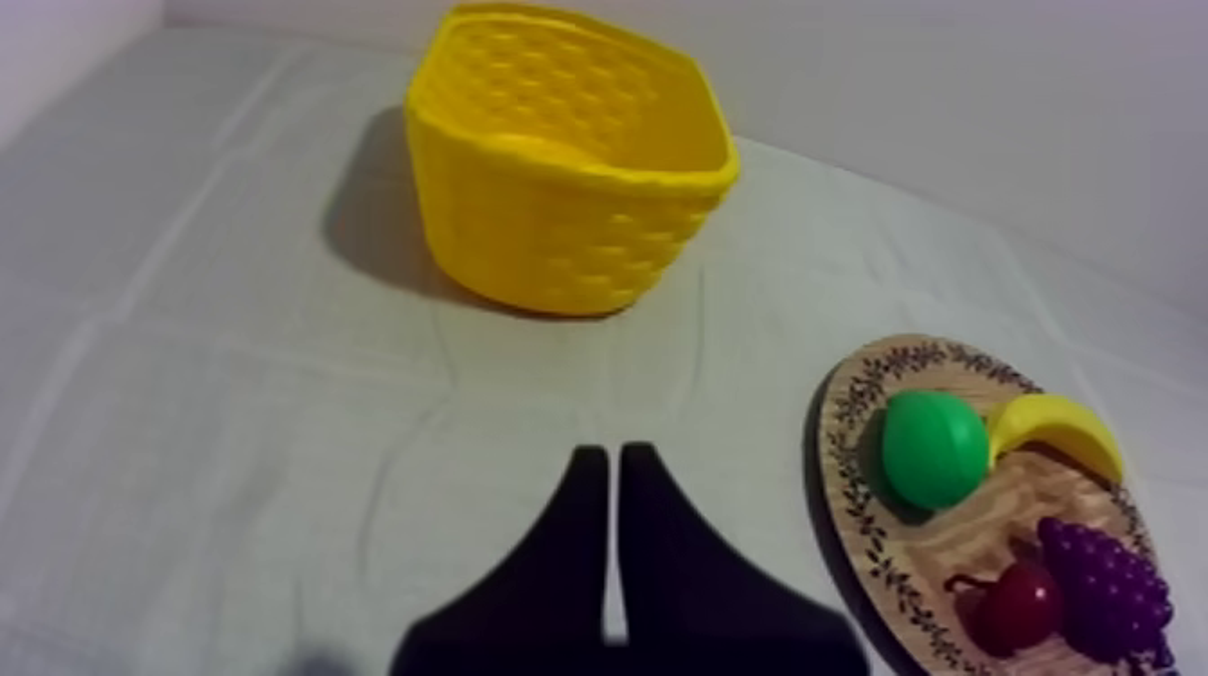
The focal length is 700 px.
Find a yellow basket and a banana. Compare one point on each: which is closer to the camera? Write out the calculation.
Yellow basket: pixel (610, 213), depth ≈ 35.2 cm
Banana: pixel (1047, 419), depth ≈ 43.9 cm
Comparison: 35.2 < 43.9
Answer: yellow basket
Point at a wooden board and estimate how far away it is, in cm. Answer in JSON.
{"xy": [908, 547], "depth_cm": 35.8}
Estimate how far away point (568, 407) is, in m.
0.376
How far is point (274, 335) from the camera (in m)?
0.350
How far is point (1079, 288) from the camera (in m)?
0.728
